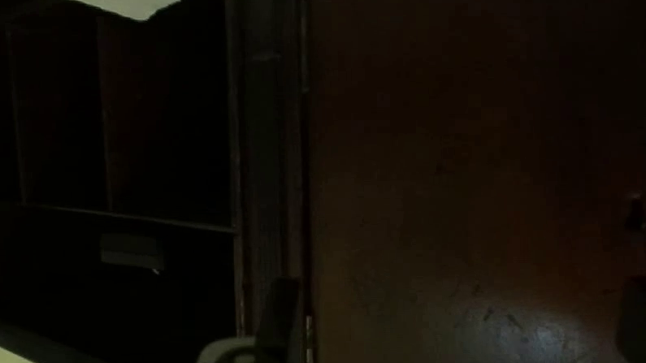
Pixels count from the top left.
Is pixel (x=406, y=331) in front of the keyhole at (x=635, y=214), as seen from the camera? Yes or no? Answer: no
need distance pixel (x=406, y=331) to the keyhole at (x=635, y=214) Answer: about 10.1 centimeters
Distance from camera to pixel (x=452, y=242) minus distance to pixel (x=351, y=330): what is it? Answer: about -4.0 centimeters
